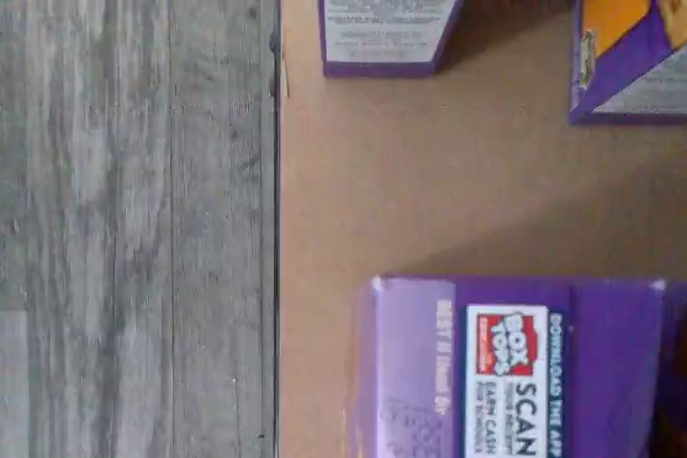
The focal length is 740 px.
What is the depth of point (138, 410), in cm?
39.4
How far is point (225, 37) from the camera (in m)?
0.389
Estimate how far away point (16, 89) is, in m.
0.392
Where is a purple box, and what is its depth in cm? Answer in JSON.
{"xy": [384, 37], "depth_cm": 26.8}
